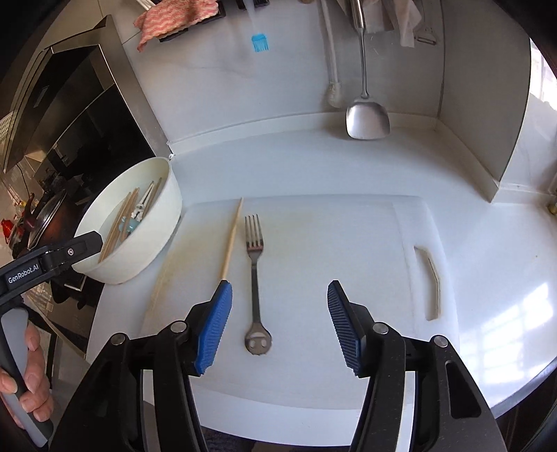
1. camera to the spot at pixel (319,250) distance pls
25.3cm
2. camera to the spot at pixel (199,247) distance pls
29.6cm
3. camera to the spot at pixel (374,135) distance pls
37.8cm
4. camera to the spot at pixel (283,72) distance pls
36.7cm
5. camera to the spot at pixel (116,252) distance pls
23.6cm
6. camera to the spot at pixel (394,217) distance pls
26.0cm
